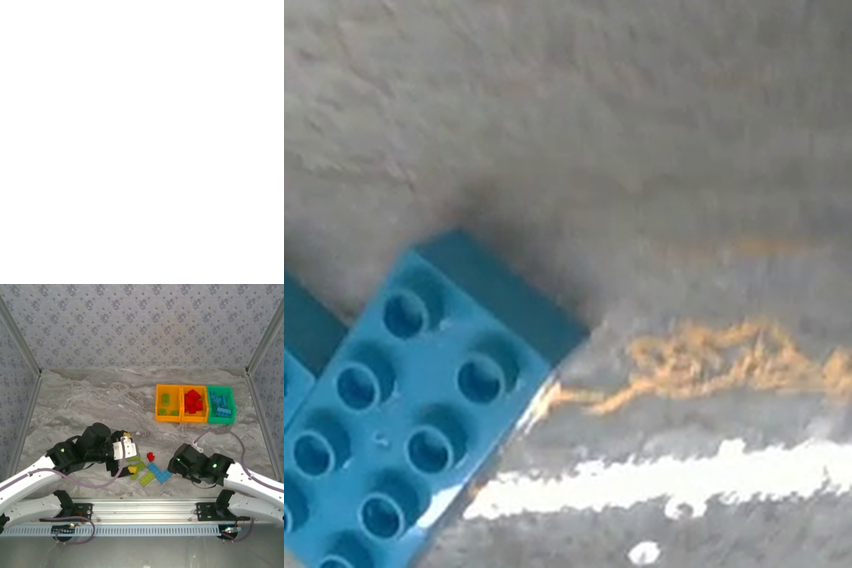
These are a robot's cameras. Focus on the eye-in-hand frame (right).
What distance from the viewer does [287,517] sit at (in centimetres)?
18.1

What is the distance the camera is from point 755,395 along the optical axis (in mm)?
168

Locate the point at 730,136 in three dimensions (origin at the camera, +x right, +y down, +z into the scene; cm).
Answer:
(2.6, -2.4, 16.0)

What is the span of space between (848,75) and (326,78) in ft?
0.303

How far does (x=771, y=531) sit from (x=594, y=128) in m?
0.074

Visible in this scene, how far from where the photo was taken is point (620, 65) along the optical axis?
16.3 cm

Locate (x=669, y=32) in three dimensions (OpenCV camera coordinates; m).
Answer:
(0.016, -0.041, 0.159)

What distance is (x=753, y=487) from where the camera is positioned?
0.172m

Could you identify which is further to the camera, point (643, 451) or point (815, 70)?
point (643, 451)

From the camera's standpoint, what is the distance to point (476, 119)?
0.568ft

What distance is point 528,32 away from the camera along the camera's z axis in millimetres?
167

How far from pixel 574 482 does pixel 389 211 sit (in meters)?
0.060

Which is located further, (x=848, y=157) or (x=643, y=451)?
(x=643, y=451)

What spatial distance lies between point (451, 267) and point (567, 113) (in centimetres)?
3.2

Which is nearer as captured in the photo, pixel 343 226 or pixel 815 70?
pixel 815 70

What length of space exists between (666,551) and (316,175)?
0.094 meters

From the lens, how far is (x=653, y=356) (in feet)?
0.566

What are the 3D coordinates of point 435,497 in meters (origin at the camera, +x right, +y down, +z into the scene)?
(-0.022, 0.036, 0.170)

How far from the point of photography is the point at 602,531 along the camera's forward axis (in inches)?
7.21

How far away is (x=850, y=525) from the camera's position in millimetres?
168

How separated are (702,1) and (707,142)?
0.022m
